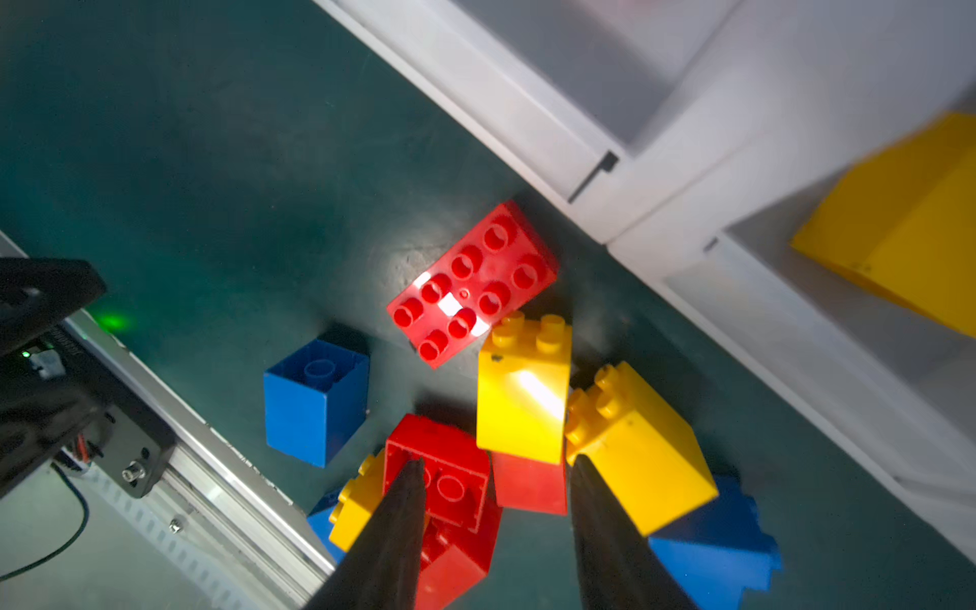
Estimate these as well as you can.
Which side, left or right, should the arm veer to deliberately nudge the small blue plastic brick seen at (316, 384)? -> left
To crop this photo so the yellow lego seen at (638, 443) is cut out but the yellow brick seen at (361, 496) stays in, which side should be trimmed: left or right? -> right
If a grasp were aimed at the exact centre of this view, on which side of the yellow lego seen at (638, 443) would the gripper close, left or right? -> left
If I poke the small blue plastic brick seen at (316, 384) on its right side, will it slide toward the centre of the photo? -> no
